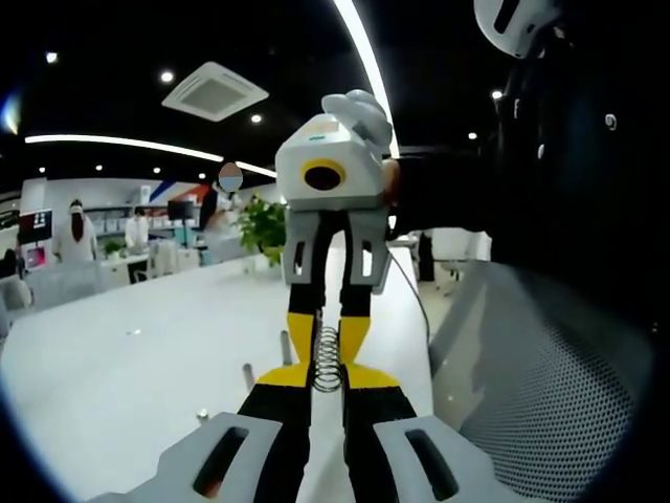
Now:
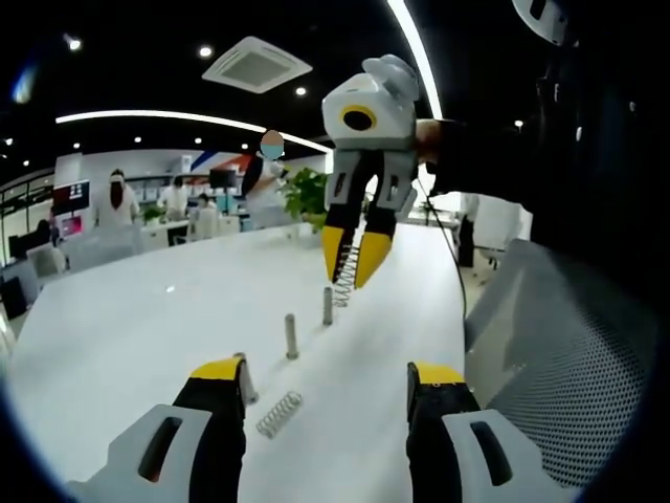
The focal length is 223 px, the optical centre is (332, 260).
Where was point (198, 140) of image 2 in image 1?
[156, 170]
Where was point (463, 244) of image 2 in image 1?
[422, 259]
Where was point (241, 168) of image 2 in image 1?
[198, 198]
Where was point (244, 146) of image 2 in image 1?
[201, 175]
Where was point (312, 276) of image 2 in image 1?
[271, 312]
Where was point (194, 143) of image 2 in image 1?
[152, 172]
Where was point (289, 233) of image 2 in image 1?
[246, 267]
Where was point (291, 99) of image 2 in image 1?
[247, 126]
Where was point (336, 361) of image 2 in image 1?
hidden
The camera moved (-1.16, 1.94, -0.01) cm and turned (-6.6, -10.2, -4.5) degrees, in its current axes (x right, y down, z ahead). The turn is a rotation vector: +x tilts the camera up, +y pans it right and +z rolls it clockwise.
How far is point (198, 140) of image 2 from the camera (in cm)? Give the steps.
Match in image 1: (156, 170)
Lens distortion: too large to triangulate
Depth ≈ 386.8 cm
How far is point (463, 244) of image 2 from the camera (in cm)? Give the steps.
Match in image 1: (422, 259)
Lens distortion: too large to triangulate
Depth ≈ 324.2 cm
